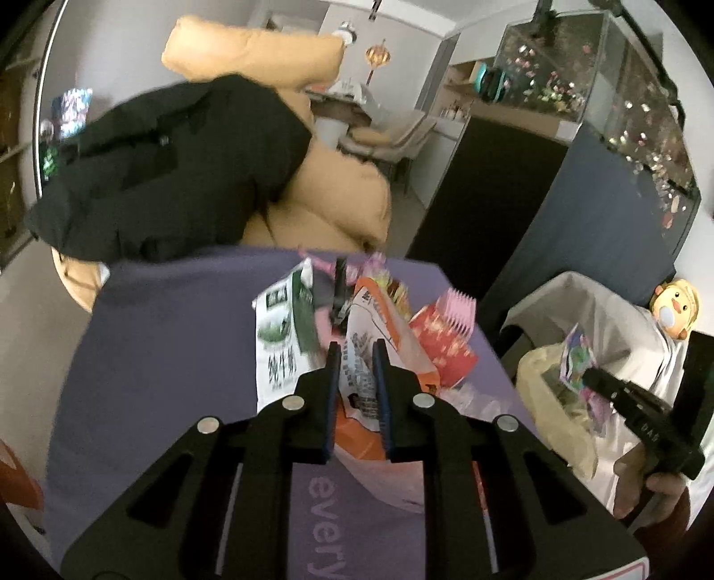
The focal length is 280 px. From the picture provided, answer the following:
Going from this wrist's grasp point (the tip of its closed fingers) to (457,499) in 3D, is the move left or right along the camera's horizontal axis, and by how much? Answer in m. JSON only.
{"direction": "right", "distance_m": 0.022}

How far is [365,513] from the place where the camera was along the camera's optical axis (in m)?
0.163

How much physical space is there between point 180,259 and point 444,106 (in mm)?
3534

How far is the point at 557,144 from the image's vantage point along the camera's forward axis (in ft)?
1.122

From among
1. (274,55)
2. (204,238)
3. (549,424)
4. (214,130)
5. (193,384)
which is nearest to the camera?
(193,384)

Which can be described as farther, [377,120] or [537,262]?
[377,120]

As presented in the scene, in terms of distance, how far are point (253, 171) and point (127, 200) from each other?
0.232 metres

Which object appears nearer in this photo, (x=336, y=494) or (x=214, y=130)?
(x=336, y=494)

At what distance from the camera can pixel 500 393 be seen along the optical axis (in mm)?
295

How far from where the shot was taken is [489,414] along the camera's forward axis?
26.1 cm

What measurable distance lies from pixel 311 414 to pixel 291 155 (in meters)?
0.582

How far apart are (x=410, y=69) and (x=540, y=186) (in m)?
4.106

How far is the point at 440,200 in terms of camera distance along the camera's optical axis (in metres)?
0.809

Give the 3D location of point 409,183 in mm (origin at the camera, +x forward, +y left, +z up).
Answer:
(3017, -646, 1186)

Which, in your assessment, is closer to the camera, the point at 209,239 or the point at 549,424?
the point at 549,424

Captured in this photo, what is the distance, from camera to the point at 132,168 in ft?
1.029

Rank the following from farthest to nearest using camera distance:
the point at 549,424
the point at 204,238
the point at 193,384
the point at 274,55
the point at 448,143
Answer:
1. the point at 448,143
2. the point at 274,55
3. the point at 204,238
4. the point at 549,424
5. the point at 193,384

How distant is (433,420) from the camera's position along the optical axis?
68 mm

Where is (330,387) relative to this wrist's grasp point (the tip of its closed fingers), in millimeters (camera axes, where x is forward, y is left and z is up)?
(-43, 8, 0)

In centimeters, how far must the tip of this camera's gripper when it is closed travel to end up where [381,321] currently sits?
2.2

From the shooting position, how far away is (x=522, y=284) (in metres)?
0.495

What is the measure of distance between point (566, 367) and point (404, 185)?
3.073m

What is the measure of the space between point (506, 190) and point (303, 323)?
512 millimetres

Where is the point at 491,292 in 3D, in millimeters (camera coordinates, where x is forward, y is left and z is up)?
(508, -279, -16)

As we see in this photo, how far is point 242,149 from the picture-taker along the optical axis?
463 mm

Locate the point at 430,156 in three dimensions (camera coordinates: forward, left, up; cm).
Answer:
(265.9, -82.4, 139.2)

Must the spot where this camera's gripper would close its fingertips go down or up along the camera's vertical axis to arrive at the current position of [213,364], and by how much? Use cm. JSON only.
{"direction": "down", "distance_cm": 4.4}
